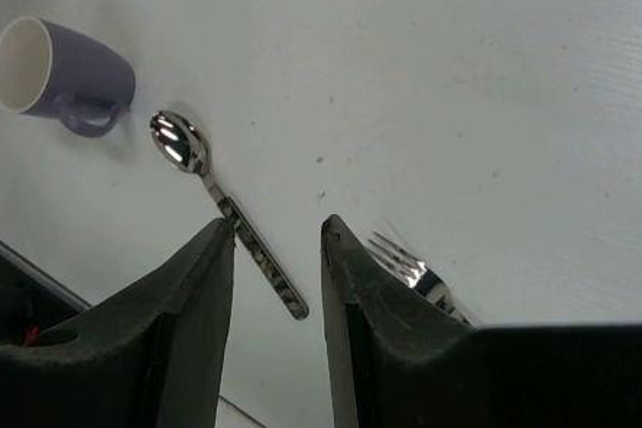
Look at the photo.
Question: If the camera pans right, does the grey mug leave the frame earlier or later than whatever is at the centre right now?
A. earlier
B. later
Answer: A

Question: Should a planner that only sees the right half of the picture be able to grasp the grey mug?
A. yes
B. no
Answer: B

